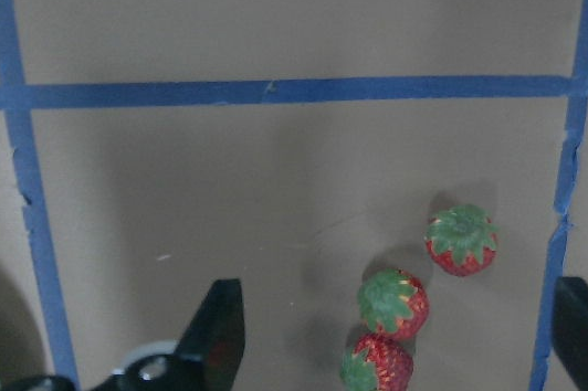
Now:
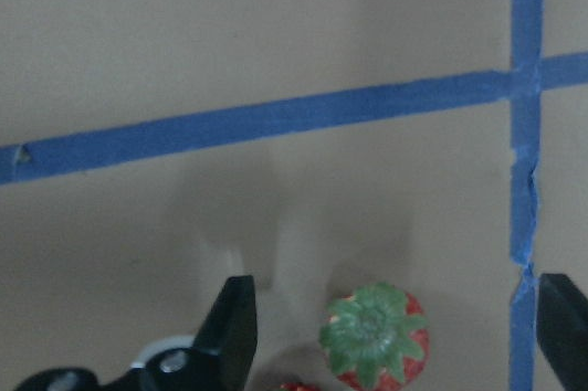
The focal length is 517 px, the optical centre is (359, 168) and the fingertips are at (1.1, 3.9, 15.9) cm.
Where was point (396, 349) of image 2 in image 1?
[480, 240]
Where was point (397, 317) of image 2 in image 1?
[481, 222]
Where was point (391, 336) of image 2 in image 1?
[477, 232]
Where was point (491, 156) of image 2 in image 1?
[549, 133]
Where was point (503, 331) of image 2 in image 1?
[542, 260]
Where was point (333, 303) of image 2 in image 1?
[435, 213]
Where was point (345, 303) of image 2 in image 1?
[445, 212]
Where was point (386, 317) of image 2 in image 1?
[474, 222]
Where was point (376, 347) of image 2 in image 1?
[467, 237]
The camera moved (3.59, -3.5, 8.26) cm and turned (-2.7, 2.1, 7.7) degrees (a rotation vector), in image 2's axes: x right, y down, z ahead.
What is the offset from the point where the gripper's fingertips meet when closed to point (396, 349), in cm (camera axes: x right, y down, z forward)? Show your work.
Same point in image 1: (480, 240)
Lens distortion: small
With the camera's turn undone = (480, 240) rotated by (2.7, -2.1, -7.7) degrees = (467, 200)
Parallax in y = 200 − 349 = -149 px
Pixels from centre = 200 − 168 = 32 px
Depth = (focal length × move down − pixels from centre × move ahead) ÷ parallax = (517 × (-3.5) − 32 × 8.26) ÷ (-149) = (-1809.5 − 264.32) ÷ (-149) = -2073.82 ÷ (-149) = 13.9 cm
Right of the camera = (x − centre x) × depth ÷ focal length = (396 − 359) × 13.9 ÷ 517 = 1.0 cm
Down from the camera = (y − centre y) × depth ÷ focal length = (349 − 168) × 13.9 ÷ 517 = 4.9 cm
Offset = (right, down, depth) − fingertips = (1.0, 4.9, 13.9) − (1.1, 3.9, 15.9) = (-0.1, 1.0, -2.0) cm
Between the fingers? yes
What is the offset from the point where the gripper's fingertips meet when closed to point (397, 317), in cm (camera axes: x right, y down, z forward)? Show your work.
Same point in image 1: (481, 222)
Lens distortion: small
With the camera's turn undone = (481, 222) rotated by (2.7, -2.1, -7.7) degrees = (465, 182)
Parallax in y = 182 − 317 = -135 px
Pixels from centre = 182 − 168 = 14 px
Depth = (focal length × move down − pixels from centre × move ahead) ÷ parallax = (517 × (-3.5) − 14 × 8.26) ÷ (-135) = (-1809.5 − 115.64) ÷ (-135) = -1925.14 ÷ (-135) = 14.3 cm
Right of the camera = (x − centre x) × depth ÷ focal length = (397 − 359) × 14.3 ÷ 517 = 1.1 cm
Down from the camera = (y − centre y) × depth ÷ focal length = (317 − 168) × 14.3 ÷ 517 = 4.1 cm
Offset = (right, down, depth) − fingertips = (1.1, 4.1, 14.3) − (1.1, 3.9, 15.9) = (0.0, 0.2, -1.6) cm
Between the fingers? yes
